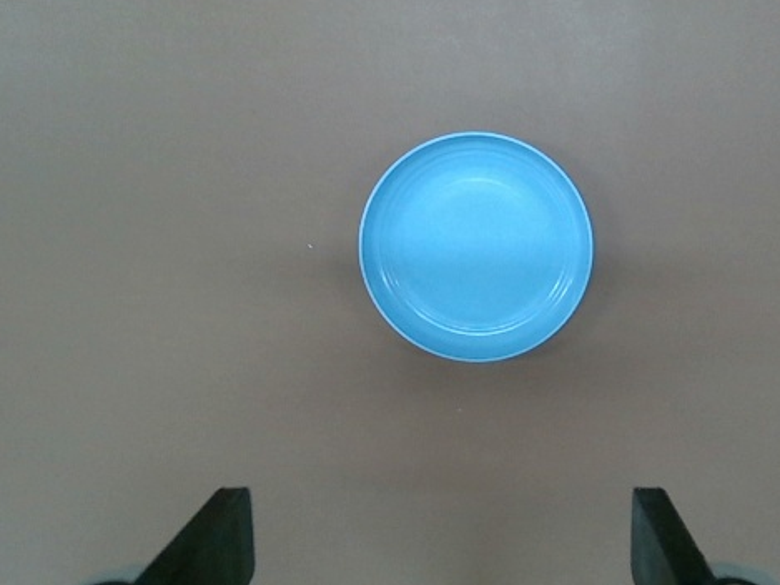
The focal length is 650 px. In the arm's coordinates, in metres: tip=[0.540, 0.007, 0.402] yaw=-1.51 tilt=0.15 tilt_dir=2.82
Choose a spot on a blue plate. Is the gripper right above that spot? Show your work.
Blue plate: at (476, 238)
Going straight down, the gripper lands at: (498, 222)
Gap right in the picture ~ -0.019 m
Gap up in the picture ~ -0.014 m
Picture right, in the arm's axes = (cos(yaw), sin(yaw)) = (cos(-1.51), sin(-1.51)) = (0.061, -0.998)
Picture up, in the arm's axes = (-sin(yaw), cos(yaw)) = (0.998, 0.061)
Move = gap right * picture right + gap up * picture up = -0.019 * (0.061, -0.998) + (-0.014) * (0.998, 0.061) = (-0.015, 0.018) m
Target = tip + move = (0.540, 0.007) + (-0.015, 0.018) = (0.525, 0.025) m
Length of the move = sqrt((-0.015)**2 + 0.018**2) = 0.023 m
Lined up (within 0.02 m)? 0.023 >= 0.02, so no
